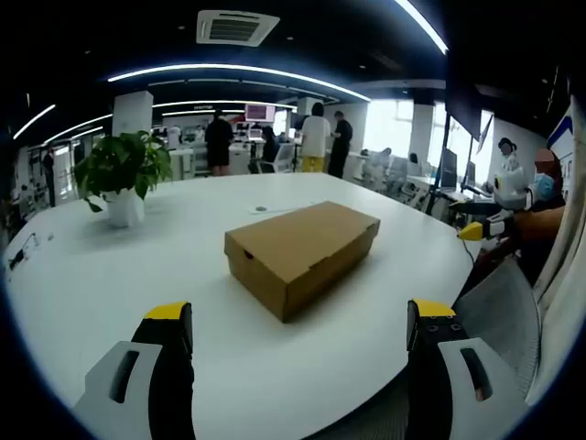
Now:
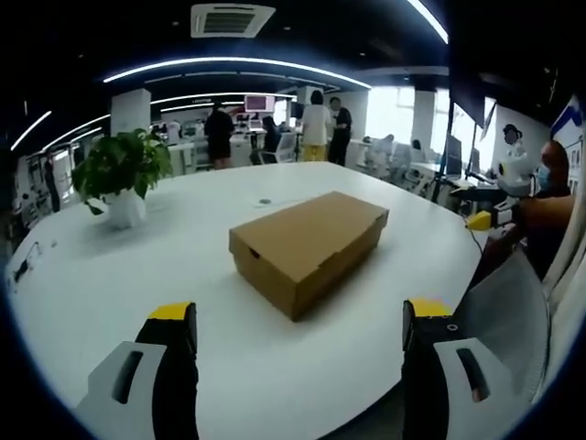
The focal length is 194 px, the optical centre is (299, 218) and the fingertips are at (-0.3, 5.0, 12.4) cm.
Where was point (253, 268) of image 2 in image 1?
[246, 269]
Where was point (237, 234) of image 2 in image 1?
[232, 236]
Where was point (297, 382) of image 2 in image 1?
[286, 382]
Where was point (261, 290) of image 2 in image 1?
[253, 291]
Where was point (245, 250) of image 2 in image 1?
[240, 252]
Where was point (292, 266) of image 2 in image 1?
[284, 267]
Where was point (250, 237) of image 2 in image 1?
[244, 240]
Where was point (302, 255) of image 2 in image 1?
[294, 257]
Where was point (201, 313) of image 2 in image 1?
[196, 313]
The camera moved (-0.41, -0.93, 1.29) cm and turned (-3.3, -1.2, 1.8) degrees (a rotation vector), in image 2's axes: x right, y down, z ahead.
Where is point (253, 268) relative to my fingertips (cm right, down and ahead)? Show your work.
Match in image 1: (246, 269)
Lens distortion: small
Without the rotation = (246, 269) rotated by (3.3, 1.2, -1.8) degrees = (252, 259)
Shift in y = 259 - 268 = -9 px, too small to triangulate
Depth by eye: about 27.9 cm
Right of the camera: about -7.0 cm
Down from the camera: about 7.4 cm
Offset = (right, down, depth) - fingertips = (-7.0, 7.4, 27.9) - (-0.3, 5.0, 12.4) = (-6.7, 2.4, 15.5) cm
Would closing now pinch that exact spot? no
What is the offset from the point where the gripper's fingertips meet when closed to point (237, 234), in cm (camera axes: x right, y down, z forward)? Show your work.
Match in image 1: (232, 236)
Lens distortion: small
Without the rotation = (232, 236) rotated by (3.3, 1.2, -1.8) degrees = (237, 227)
Shift in y = 227 - 234 = -7 px, too small to triangulate
Depth by eye: about 28.7 cm
Right of the camera: about -9.6 cm
Down from the camera: about 2.4 cm
Offset = (right, down, depth) - fingertips = (-9.6, 2.4, 28.7) - (-0.3, 5.0, 12.4) = (-9.3, -2.6, 16.3) cm
Would closing now pinch that exact spot? no
